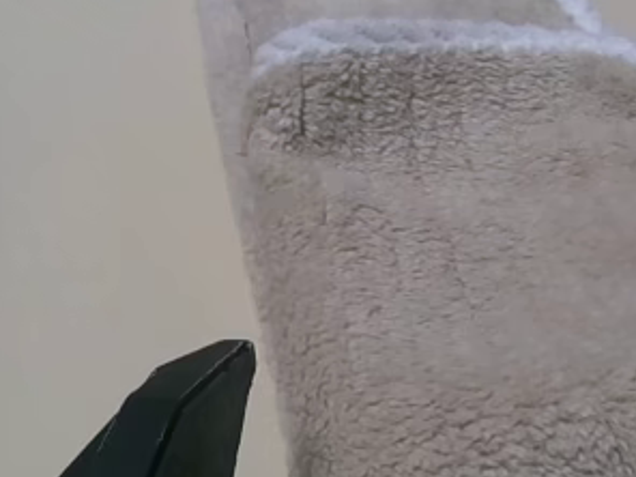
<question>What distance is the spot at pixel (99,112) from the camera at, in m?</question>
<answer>0.247 metres</answer>
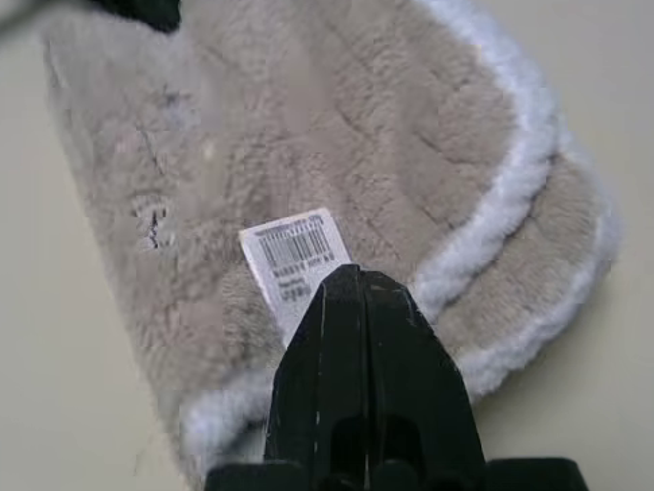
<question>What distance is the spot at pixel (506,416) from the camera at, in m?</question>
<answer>0.137 metres</answer>
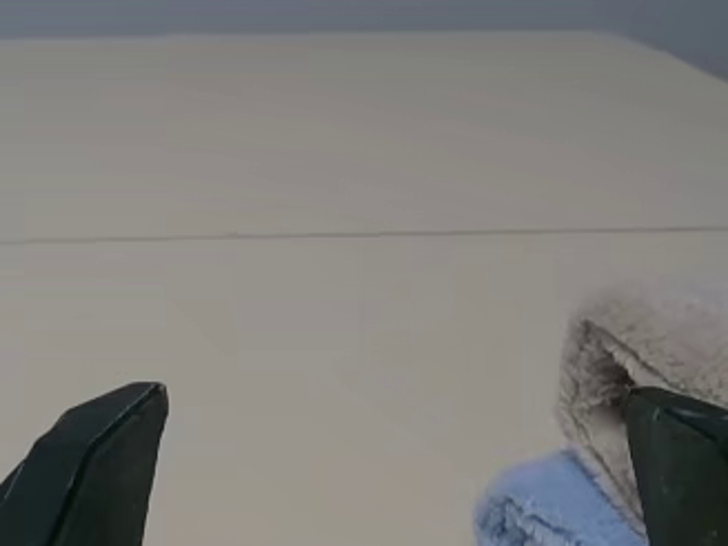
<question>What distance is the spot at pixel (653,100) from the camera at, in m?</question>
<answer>0.716 metres</answer>
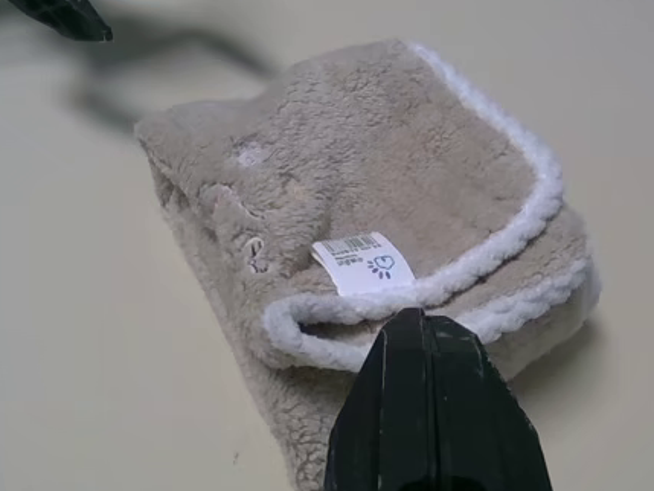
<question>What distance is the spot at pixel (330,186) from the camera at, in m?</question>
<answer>0.215 metres</answer>
